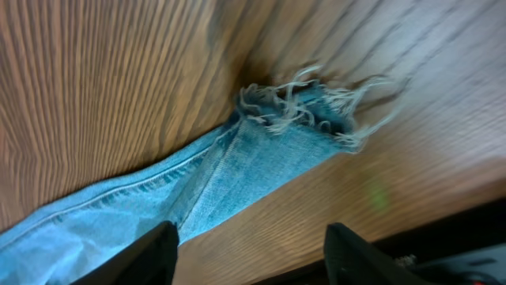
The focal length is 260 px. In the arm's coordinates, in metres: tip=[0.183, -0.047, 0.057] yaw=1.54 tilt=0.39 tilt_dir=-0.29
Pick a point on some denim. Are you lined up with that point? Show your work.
Denim: at (277, 138)
Spot straight below the gripper: (262, 134)
Gap right in the image ≈ 0.008 m
Gap up in the image ≈ -0.002 m
Image right, in the arm's axes = (cos(yaw), sin(yaw)) = (cos(1.54), sin(1.54)) = (0.031, 1.000)
Image up, in the arm's axes = (-sin(yaw), cos(yaw)) = (-1.000, 0.031)
Move = gap right * image right + gap up * image up = 0.008 * (0.031, 1.000) + (-0.002) * (-1.000, 0.031) = (0.002, 0.008) m
Target = tip + move = (0.183, -0.047) + (0.002, 0.008) = (0.185, -0.039) m
Length of the move = sqrt(0.002^2 + 0.008^2) = 0.008 m
Lined up (within 0.02 m)? 0.008 < 0.02, so yes
